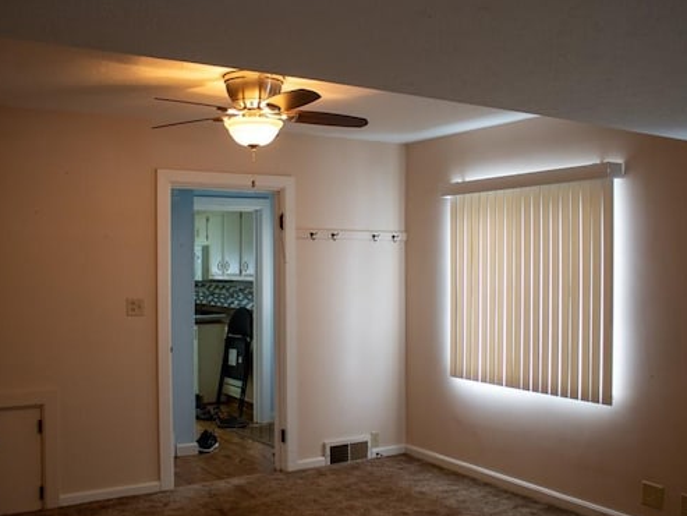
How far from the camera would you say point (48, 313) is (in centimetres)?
408

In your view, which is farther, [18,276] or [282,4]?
[18,276]

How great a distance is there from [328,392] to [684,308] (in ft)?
8.13

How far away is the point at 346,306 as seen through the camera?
506 centimetres

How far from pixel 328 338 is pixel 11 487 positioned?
2.20 m

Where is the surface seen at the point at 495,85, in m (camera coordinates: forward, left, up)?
(2.16, -0.48, 0.54)

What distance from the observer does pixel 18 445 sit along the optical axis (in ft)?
13.1

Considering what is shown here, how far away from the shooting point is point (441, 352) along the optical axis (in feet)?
16.4

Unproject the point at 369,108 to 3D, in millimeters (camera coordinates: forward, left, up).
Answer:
(4010, -154, 870)

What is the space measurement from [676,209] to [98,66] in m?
2.90

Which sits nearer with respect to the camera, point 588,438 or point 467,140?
point 588,438

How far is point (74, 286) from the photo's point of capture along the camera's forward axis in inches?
163

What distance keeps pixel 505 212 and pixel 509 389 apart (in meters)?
1.15

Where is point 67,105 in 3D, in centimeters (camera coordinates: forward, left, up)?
(397, 158, 87)

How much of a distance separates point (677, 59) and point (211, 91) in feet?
7.90

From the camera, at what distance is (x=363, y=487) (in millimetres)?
4430

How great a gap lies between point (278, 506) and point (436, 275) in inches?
77.8

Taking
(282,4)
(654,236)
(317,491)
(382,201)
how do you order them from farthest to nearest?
1. (382,201)
2. (317,491)
3. (654,236)
4. (282,4)

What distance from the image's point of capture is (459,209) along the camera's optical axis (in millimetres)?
4776

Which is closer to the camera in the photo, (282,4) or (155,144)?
(282,4)

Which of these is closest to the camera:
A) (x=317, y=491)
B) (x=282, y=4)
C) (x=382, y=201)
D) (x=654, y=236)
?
(x=282, y=4)

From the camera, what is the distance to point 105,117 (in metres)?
4.24

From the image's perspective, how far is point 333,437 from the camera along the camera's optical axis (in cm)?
497
